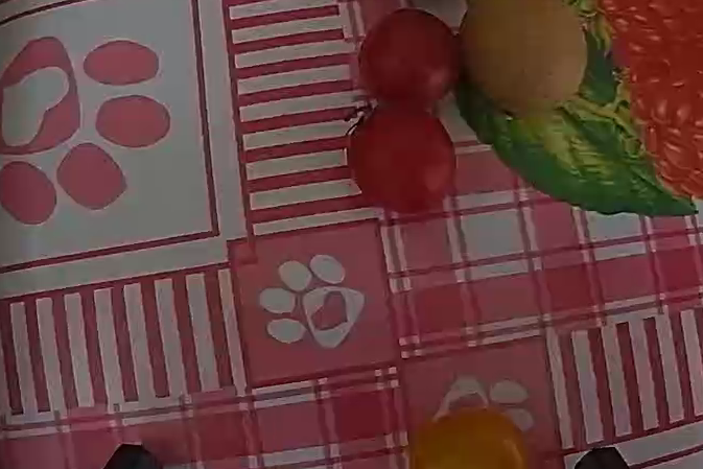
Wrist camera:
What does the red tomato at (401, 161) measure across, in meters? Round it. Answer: About 0.02 m, judging by the image.
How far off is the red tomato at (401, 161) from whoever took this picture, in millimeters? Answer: I'd say 112 mm.
